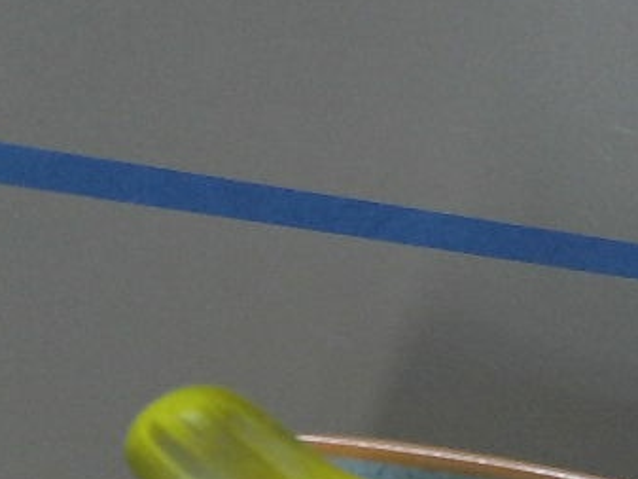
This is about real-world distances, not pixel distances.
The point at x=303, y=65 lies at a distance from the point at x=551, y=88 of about 0.070 metres.
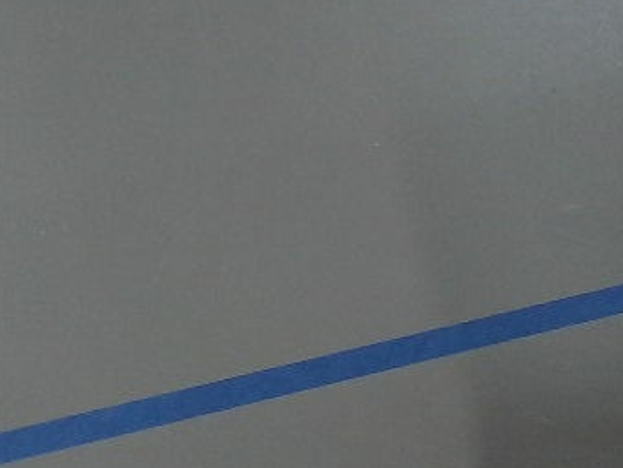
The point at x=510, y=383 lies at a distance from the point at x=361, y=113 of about 0.111 metres.
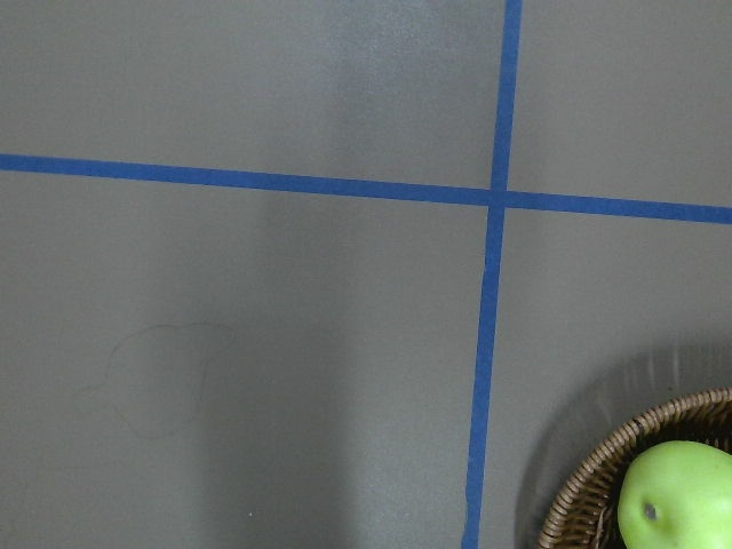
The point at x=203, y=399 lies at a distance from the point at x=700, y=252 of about 0.315 metres.
